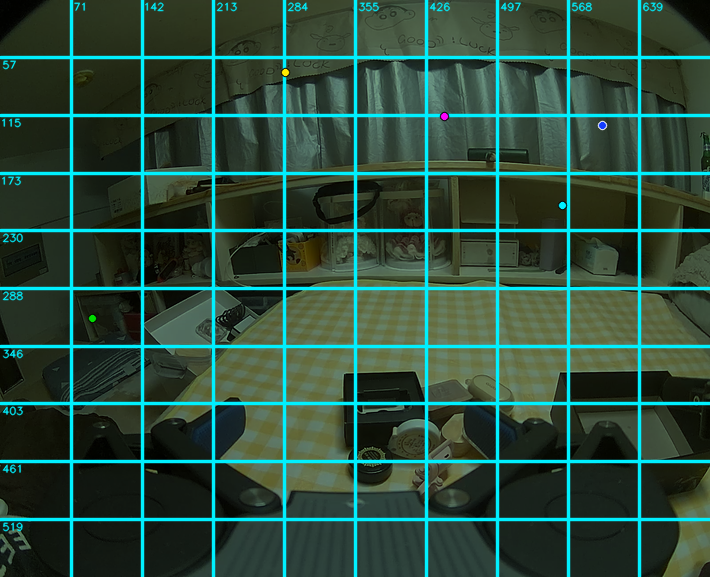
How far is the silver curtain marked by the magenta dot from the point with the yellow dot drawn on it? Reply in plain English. About 57.3 centimeters.
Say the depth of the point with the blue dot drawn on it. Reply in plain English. Its depth is about 72.8 centimeters.
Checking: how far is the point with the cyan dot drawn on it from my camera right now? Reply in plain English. Its depth is about 83.8 centimeters.
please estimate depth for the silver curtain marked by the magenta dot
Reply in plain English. The silver curtain marked by the magenta dot sits about 88.4 centimeters away.
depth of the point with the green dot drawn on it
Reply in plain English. 126.9 centimeters or so.
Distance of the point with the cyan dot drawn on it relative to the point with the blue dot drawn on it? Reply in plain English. Straight line: 37.8 centimeters.
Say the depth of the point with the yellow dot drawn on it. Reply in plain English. It's 90.0 centimeters away.
